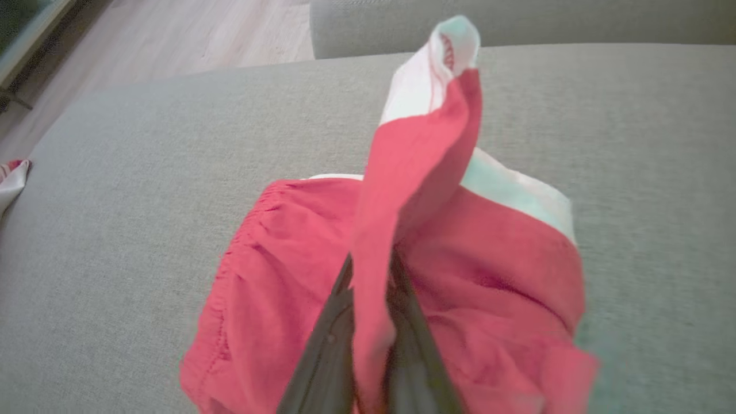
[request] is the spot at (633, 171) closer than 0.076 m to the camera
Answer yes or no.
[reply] no
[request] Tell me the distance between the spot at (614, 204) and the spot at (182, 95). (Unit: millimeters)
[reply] 421 mm
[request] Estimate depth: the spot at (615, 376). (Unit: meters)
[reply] 0.122 m
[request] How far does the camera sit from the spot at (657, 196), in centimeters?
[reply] 14.5 cm
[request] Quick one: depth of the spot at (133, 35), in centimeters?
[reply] 133.8 cm
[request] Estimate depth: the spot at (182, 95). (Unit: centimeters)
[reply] 32.8 cm
